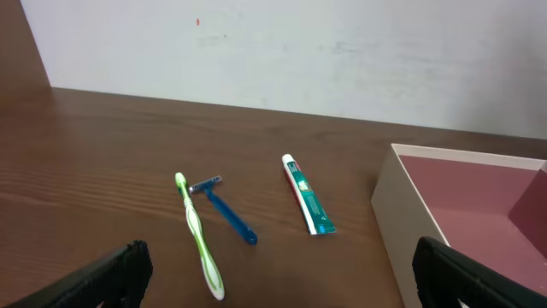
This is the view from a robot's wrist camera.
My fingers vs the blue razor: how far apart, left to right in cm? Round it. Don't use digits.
left by ten centimetres
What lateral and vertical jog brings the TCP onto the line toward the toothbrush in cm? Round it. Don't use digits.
left by six centimetres, then down by fourteen centimetres
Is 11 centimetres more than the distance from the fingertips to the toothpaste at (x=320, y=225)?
no
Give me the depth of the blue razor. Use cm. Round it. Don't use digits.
thirty-seven centimetres
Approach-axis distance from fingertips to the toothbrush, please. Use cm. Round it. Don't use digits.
eleven centimetres
